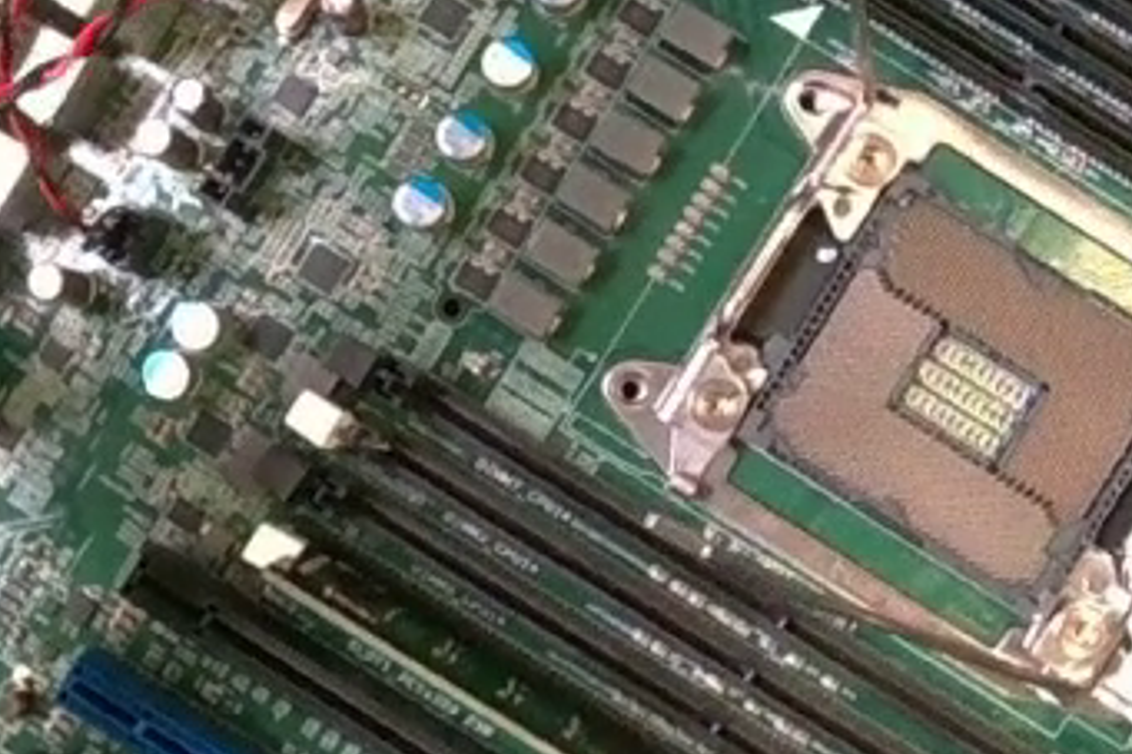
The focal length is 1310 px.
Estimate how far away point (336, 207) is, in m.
0.22
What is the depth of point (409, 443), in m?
0.21
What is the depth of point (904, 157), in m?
0.21
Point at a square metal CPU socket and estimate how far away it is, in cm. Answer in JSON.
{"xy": [964, 393], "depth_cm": 21.5}
